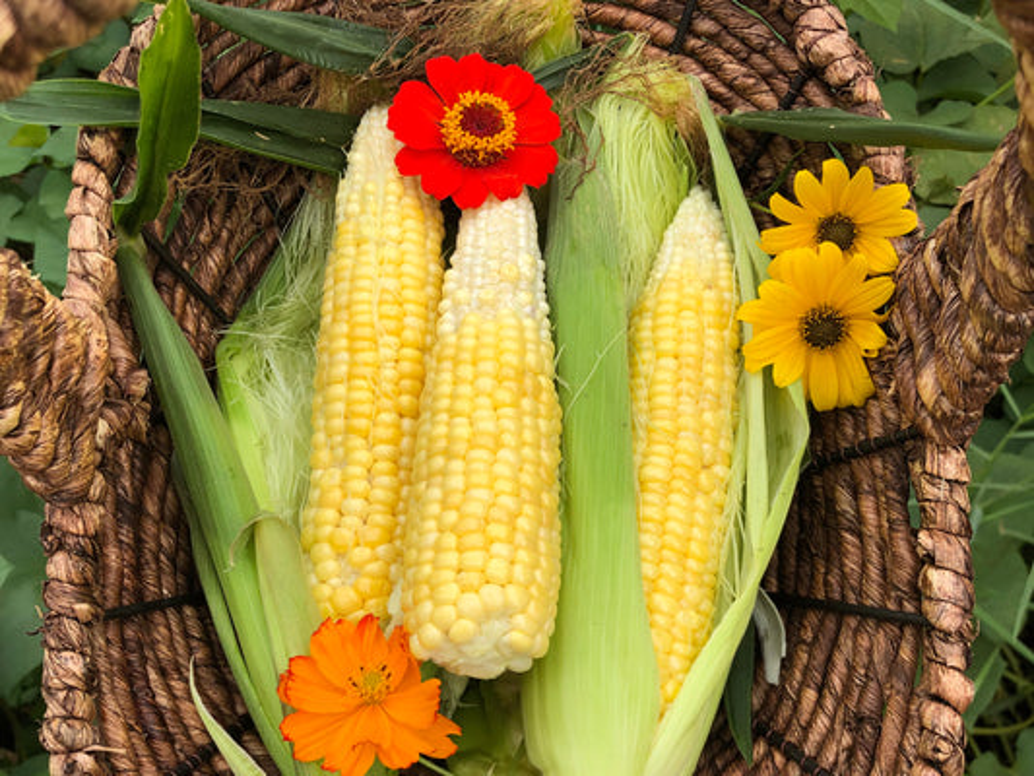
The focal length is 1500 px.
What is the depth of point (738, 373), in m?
0.566
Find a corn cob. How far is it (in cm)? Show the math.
Position in the image: (685, 431)
Edge pixels: (674, 699), (697, 187)
Apparent size = sqrt((697 - 674)^2 + (699 - 187)^2) = 513 px
Physical size: about 18.7 cm
Distance from the camera = focal length * physical size / apparent size = 1500 * 18.7 / 513 = 54.7 cm
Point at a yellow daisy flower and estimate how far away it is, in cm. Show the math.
Position in the image: (817, 324)
Edge pixels: (819, 245), (819, 408)
Apparent size = 408 - 245 = 163 px
Physical size: about 6.0 cm
Distance from the camera = focal length * physical size / apparent size = 1500 * 6.0 / 163 = 55.2 cm
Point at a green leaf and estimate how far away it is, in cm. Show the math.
Position in the image: (860, 129)
Edge pixels: (722, 117), (998, 142)
Apparent size = sqrt((998 - 722)^2 + (142 - 117)^2) = 277 px
Physical size: about 10.3 cm
Distance from the camera = focal length * physical size / apparent size = 1500 * 10.3 / 277 = 55.8 cm
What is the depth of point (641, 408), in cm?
55.3
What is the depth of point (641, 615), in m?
0.510
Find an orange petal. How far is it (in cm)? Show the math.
Position in the image: (313, 689)
Edge pixels: (284, 676), (352, 707)
Apparent size = sqrt((352 - 284)^2 + (707 - 676)^2) = 75 px
Physical size: about 2.4 cm
Distance from the camera = focal length * physical size / apparent size = 1500 * 2.4 / 75 = 48.0 cm
